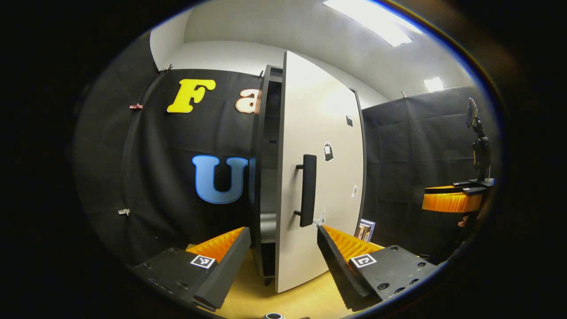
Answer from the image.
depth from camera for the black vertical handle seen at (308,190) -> 27.6 centimeters
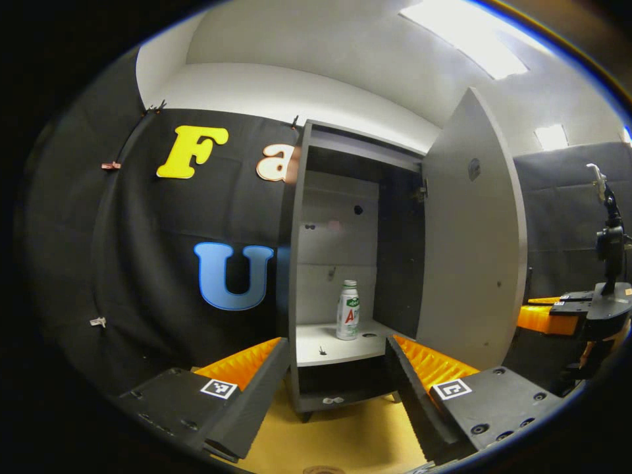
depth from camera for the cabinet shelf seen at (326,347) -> 50.7 centimeters
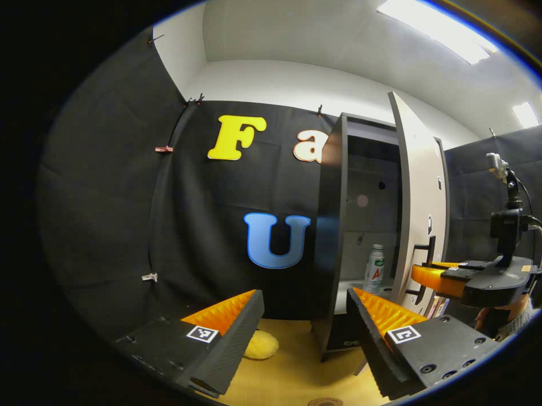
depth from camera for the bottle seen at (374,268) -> 53.1 centimeters
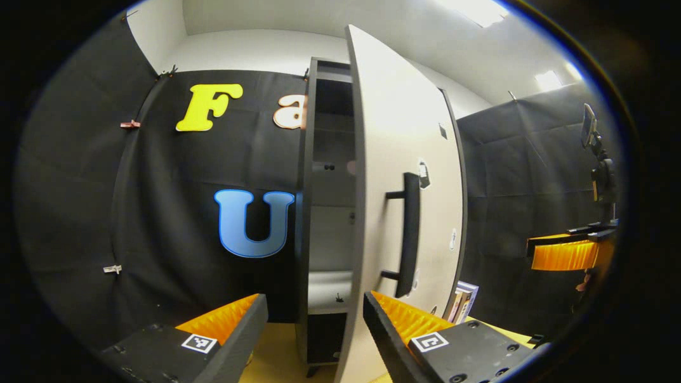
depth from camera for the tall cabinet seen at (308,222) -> 34.7 centimeters
